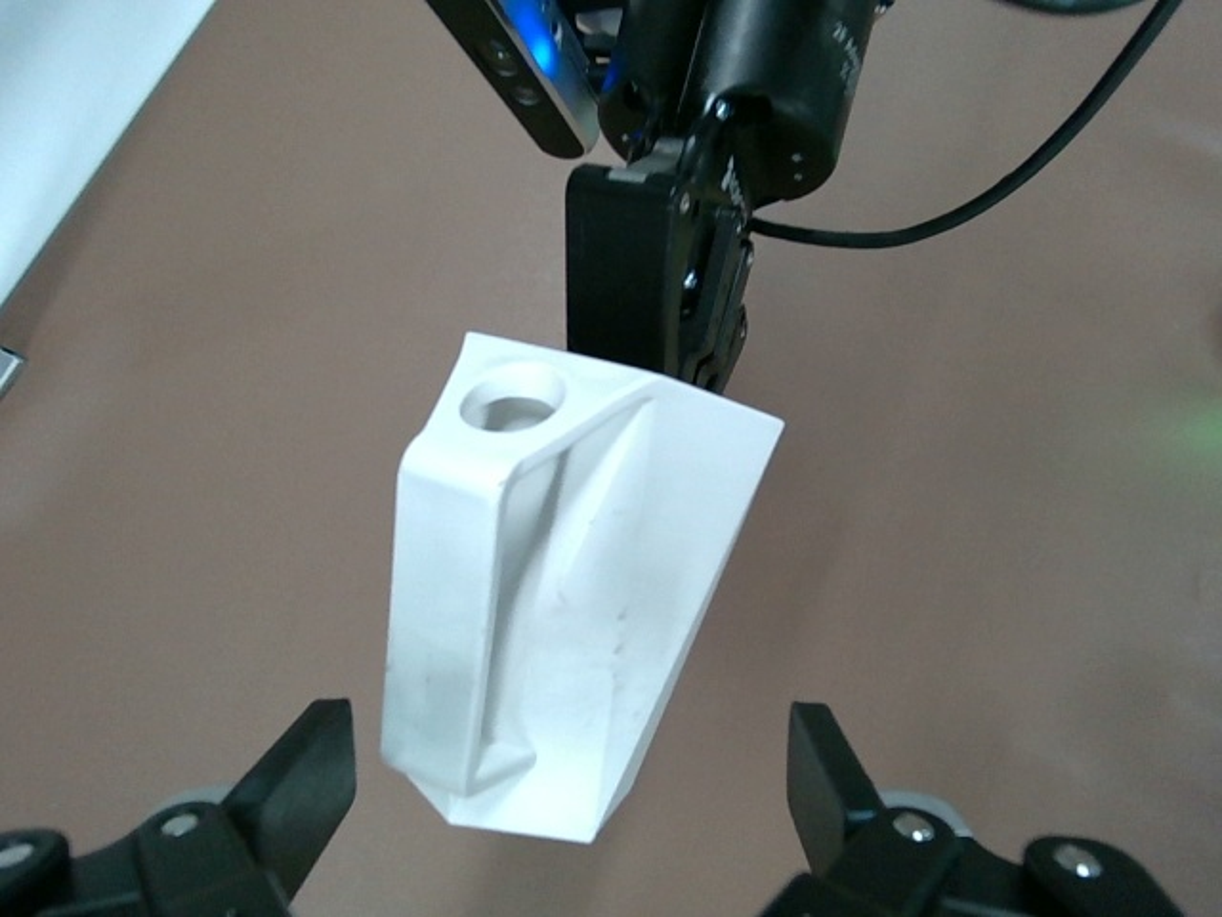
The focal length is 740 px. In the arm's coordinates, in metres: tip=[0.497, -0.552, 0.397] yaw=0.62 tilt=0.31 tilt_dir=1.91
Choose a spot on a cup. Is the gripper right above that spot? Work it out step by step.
Cup: pixel (556, 614)
Where the gripper would land: (567, 726)
Gap right in the image ≈ -0.003 m
Gap up in the image ≈ 0.030 m
Image right, in the arm's axes = (cos(yaw), sin(yaw)) = (cos(0.62), sin(0.62)) = (0.814, 0.581)
Image up, in the arm's axes = (-sin(yaw), cos(yaw)) = (-0.581, 0.814)
Move = gap right × image right + gap up × image up = -0.003 × (0.814, 0.581) + 0.030 × (-0.581, 0.814) = (-0.020, 0.023) m
Goal = tip + move = (0.497, -0.552) + (-0.020, 0.023) = (0.477, -0.529) m
Length of the move = √((-0.020)² + 0.023²) = 0.030 m
Lined up (within 0.02 m)? 0.030 ≥ 0.02, so no
